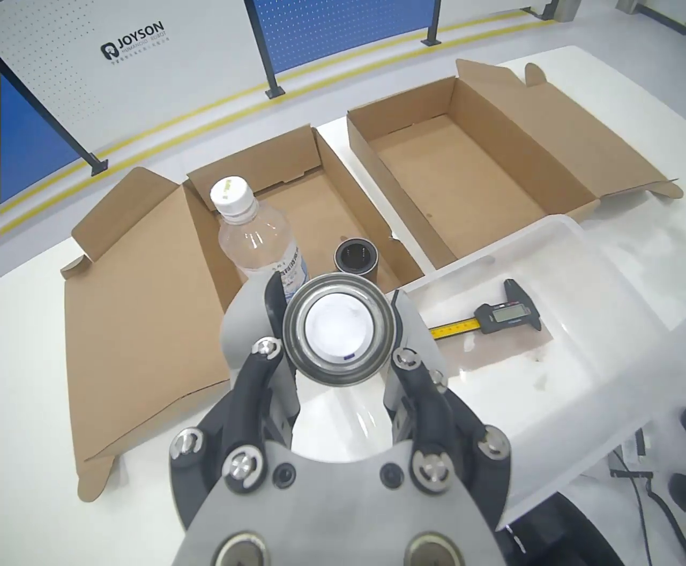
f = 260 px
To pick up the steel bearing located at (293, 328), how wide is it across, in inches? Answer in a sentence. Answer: For the steel bearing located at (293, 328), the width is 1.8 in.
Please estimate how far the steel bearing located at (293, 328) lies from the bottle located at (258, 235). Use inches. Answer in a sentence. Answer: The vector from the steel bearing located at (293, 328) to the bottle located at (258, 235) has a length of 5.6 in.
